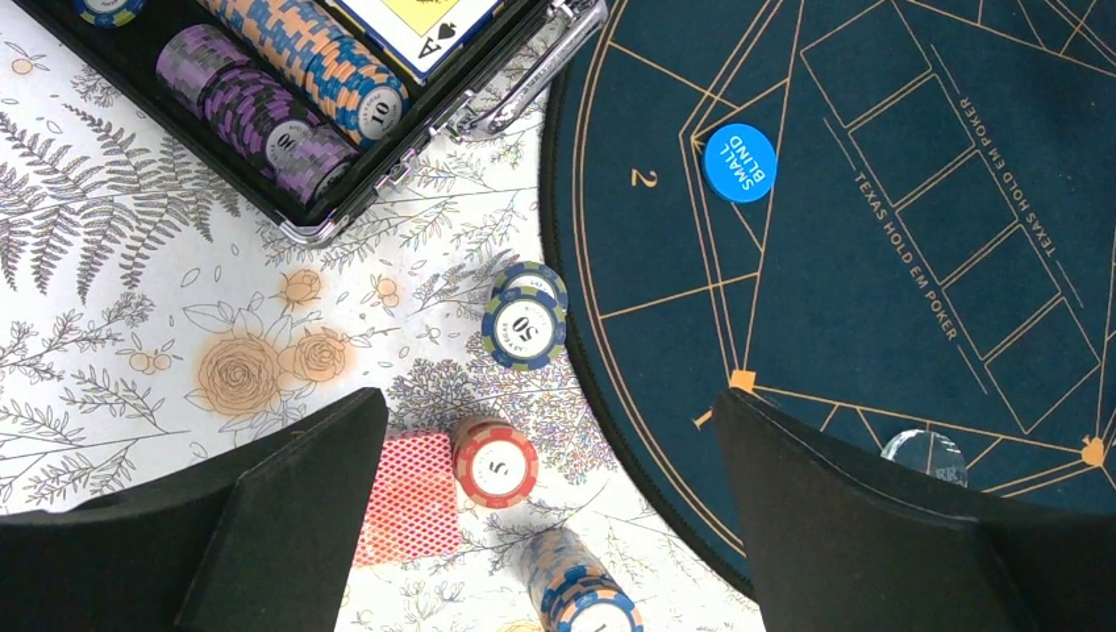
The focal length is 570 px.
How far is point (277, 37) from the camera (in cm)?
26.9
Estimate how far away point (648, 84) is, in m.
0.35
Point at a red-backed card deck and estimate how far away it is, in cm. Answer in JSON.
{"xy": [408, 532], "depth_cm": 29.3}
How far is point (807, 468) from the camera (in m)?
0.10
